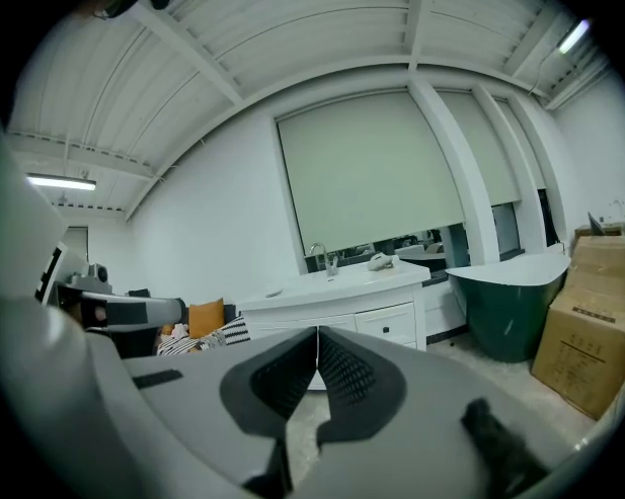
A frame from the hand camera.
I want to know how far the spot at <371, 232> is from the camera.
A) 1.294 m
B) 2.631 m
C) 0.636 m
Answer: A)
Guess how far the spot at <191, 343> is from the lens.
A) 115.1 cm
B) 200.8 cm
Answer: A)
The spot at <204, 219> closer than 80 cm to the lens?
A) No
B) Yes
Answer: A)
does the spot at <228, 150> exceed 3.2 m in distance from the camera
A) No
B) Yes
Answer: A)
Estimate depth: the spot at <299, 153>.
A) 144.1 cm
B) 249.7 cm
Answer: A)
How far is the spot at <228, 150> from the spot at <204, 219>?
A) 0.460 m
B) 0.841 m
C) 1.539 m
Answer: B)
